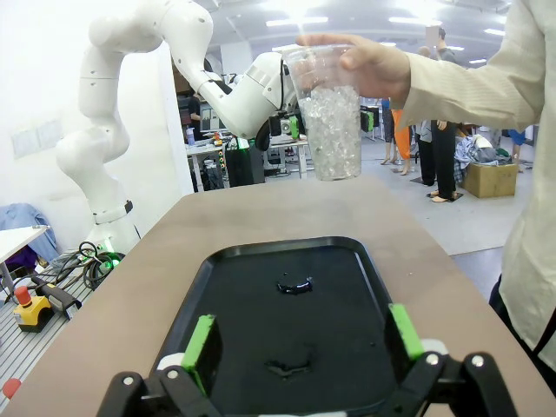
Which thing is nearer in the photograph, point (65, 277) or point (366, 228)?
point (366, 228)

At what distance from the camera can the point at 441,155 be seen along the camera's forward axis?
2.811 m

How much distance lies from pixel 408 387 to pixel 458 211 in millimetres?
3037

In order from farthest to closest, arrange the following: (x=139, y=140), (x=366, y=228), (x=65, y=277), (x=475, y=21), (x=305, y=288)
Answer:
1. (x=475, y=21)
2. (x=139, y=140)
3. (x=65, y=277)
4. (x=366, y=228)
5. (x=305, y=288)

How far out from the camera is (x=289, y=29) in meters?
4.607

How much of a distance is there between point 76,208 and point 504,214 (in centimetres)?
354.9

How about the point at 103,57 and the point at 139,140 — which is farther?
the point at 139,140

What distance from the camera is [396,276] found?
15.43 inches

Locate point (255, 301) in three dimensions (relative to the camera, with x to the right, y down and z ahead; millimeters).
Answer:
(-22, 106, 393)

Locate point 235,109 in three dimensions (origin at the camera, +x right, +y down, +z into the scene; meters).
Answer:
(-0.069, -0.203, 0.563)

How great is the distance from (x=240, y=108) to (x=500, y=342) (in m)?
0.539

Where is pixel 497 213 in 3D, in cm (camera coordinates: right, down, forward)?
(207.2, -4.7, 241.6)

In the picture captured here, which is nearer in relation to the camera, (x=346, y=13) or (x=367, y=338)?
(x=367, y=338)

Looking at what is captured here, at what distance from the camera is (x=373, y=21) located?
4.078 metres

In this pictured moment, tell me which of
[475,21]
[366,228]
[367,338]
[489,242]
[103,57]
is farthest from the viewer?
[475,21]

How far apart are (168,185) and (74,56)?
1087mm

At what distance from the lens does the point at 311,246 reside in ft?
1.672

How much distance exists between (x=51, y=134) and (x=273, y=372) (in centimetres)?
224.0

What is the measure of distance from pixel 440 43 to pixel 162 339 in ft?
10.099

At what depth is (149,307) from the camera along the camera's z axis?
412mm

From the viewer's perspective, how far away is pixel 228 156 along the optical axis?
2789 mm

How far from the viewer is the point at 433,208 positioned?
9.045 feet

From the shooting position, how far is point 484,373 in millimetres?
78
